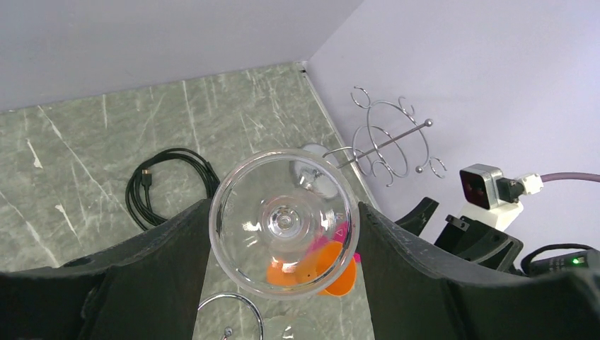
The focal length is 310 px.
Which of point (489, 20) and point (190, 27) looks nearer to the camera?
point (190, 27)

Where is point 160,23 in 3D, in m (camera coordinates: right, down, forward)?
(-0.207, -0.221, 0.451)

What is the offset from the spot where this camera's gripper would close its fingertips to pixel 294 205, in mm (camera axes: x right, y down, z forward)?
(4, -2, -8)

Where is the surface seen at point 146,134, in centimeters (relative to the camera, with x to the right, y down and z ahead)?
(-27.4, -6.6, 54.6)

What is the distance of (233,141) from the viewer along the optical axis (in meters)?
0.64

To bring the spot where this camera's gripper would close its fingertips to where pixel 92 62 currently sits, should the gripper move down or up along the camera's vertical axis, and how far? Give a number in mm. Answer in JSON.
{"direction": "up", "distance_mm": 181}

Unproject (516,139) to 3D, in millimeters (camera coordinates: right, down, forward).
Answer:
(420, -63, 585)

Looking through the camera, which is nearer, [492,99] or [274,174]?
[274,174]

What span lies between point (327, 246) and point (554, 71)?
0.60 metres

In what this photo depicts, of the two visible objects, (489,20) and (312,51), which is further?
(312,51)

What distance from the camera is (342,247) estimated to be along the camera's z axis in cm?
13.5

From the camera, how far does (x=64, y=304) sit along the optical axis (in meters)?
0.05

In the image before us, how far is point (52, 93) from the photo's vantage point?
46.5 centimetres

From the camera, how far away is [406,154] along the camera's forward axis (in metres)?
0.76

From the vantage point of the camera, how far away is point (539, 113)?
0.55 metres

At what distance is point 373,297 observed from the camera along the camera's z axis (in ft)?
0.39

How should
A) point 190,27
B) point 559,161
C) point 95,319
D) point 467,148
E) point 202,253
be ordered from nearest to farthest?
point 95,319 < point 202,253 < point 190,27 < point 559,161 < point 467,148

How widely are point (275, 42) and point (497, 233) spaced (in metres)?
0.58

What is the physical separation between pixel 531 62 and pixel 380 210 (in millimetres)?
486

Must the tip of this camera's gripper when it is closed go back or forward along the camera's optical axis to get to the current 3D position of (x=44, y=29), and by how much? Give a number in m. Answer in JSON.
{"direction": "forward", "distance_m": 0.216}

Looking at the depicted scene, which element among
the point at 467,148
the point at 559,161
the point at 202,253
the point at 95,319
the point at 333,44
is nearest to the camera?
the point at 95,319

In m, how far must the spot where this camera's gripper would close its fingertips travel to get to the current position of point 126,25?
0.42

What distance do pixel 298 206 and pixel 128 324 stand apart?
83 millimetres

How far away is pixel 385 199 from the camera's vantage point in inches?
33.49

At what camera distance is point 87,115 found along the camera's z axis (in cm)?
50.2

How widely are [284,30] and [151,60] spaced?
0.28 metres

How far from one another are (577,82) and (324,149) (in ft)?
1.62
